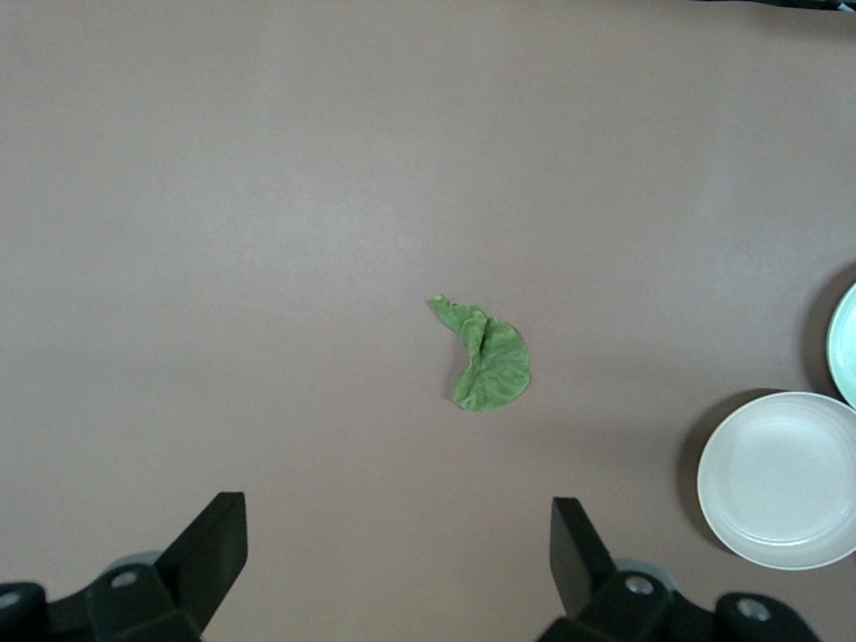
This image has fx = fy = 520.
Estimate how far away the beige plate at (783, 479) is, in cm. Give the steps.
Real size ≈ 19.5 cm
Edge pixels: (776, 393), (776, 569)
Size in pixels = 569 − 393 = 176 px
Depth = focal length × real size / size in pixels = 520 × 19.5 / 176 = 57.6 cm
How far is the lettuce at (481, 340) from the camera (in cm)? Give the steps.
Real size ≈ 12.0 cm
Edge pixels: (473, 305), (497, 405)
Size in pixels = √((497 − 473)² + (405 − 305)²) = 103 px
Depth = focal length × real size / size in pixels = 520 × 12.0 / 103 = 60.6 cm
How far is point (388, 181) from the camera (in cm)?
60.1
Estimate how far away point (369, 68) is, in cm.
59.4
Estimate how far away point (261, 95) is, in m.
0.608
